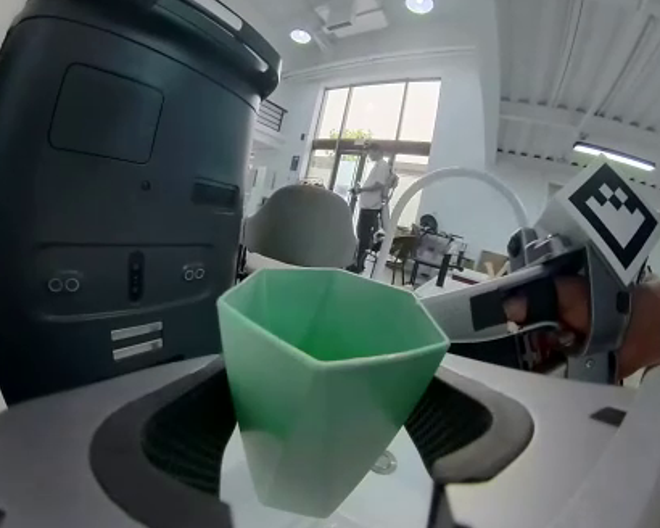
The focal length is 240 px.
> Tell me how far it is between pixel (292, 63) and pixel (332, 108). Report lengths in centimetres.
roughly 180.0 cm
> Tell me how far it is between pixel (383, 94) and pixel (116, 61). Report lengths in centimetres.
roughly 629.8 cm
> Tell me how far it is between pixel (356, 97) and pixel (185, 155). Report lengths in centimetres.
roughly 649.0 cm
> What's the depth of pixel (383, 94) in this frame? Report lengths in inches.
About 194.9 in.
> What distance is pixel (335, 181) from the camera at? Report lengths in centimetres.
That's 590.0 cm.
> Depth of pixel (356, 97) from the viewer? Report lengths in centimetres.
Around 532.4 cm.
